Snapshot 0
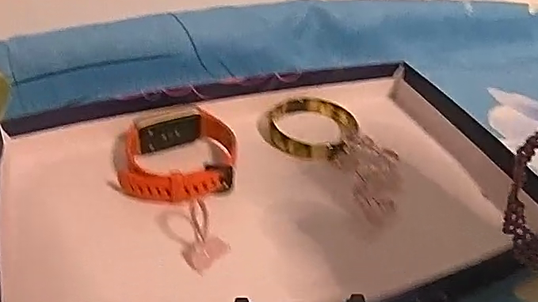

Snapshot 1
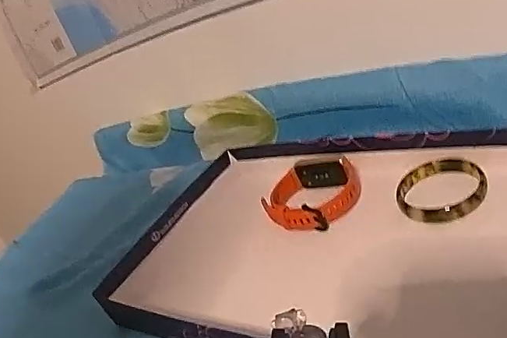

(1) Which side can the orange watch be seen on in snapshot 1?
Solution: right
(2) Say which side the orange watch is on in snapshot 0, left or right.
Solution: left
